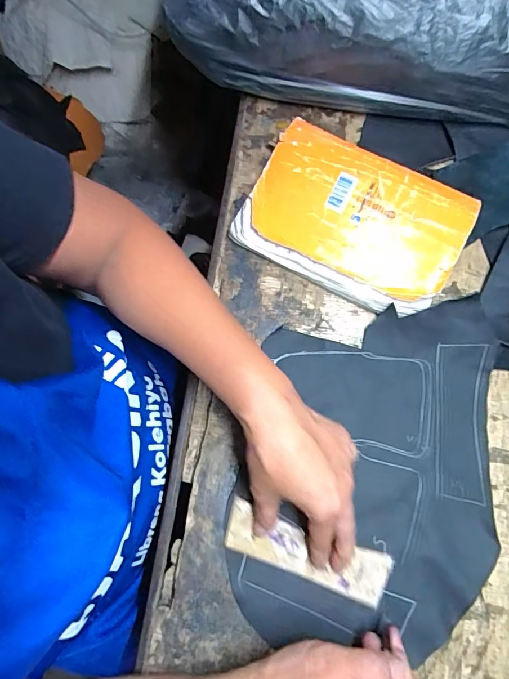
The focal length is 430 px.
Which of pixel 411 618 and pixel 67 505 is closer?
pixel 67 505

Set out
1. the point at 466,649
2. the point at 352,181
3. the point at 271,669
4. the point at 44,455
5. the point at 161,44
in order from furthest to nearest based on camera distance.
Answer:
the point at 161,44
the point at 352,181
the point at 466,649
the point at 271,669
the point at 44,455

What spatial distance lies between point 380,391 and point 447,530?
121 millimetres

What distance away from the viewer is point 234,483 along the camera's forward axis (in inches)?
14.08

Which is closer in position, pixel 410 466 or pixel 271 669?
pixel 271 669

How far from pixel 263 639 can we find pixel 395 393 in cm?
22.3

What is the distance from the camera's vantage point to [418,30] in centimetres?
37.4

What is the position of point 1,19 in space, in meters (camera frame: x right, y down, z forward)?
(-0.592, -0.750, 1.002)

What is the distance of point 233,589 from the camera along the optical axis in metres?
0.334

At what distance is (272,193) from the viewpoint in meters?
0.413

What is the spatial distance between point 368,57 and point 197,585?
485mm

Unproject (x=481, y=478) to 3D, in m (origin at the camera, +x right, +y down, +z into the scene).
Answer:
(0.190, 0.116, 0.358)

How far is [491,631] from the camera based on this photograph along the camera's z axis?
32.9 centimetres

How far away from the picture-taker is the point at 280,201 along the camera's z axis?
1.348ft

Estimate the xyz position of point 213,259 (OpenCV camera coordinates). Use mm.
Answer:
(-41, -78, 418)

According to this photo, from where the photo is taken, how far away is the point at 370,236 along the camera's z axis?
1.314 feet

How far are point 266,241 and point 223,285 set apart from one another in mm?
58

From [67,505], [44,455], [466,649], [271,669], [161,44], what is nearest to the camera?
[44,455]

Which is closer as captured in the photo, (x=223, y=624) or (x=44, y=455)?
(x=44, y=455)

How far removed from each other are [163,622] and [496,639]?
0.256m

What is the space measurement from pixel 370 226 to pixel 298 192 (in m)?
0.076

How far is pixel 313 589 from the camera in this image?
1.100 feet

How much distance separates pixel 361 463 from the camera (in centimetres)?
36.1
